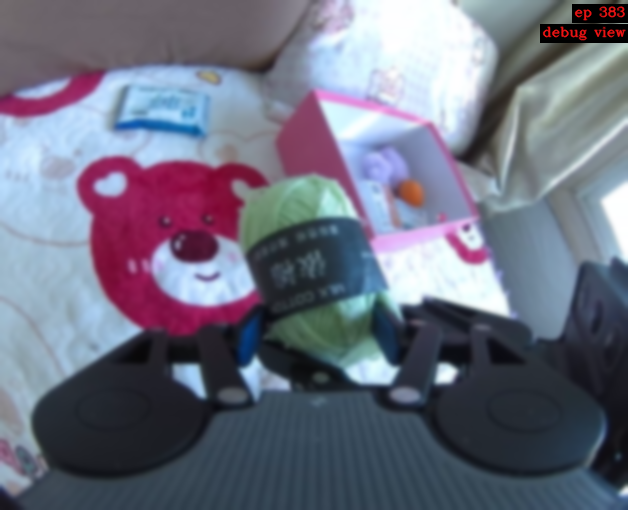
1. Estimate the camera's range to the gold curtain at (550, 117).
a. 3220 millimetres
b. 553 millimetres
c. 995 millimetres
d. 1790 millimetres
b
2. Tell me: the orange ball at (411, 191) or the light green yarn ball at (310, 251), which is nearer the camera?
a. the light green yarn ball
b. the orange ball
a
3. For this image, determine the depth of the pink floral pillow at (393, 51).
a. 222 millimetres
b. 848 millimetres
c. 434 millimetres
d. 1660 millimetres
c
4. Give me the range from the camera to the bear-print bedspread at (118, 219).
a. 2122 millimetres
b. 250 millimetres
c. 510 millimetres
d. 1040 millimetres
b
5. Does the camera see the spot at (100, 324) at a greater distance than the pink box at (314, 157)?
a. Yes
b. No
b
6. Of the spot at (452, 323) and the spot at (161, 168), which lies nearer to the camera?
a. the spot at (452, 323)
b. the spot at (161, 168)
a
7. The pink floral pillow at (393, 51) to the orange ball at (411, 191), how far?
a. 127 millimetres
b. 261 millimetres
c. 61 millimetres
b
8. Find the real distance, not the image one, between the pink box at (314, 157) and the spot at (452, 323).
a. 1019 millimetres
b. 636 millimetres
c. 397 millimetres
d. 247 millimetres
d
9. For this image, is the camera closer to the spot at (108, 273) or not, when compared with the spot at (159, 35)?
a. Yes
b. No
a
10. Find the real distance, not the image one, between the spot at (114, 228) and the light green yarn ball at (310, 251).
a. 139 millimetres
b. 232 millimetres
b
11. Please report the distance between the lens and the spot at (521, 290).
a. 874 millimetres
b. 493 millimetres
a
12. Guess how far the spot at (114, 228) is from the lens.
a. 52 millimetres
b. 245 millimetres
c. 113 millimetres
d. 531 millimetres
b
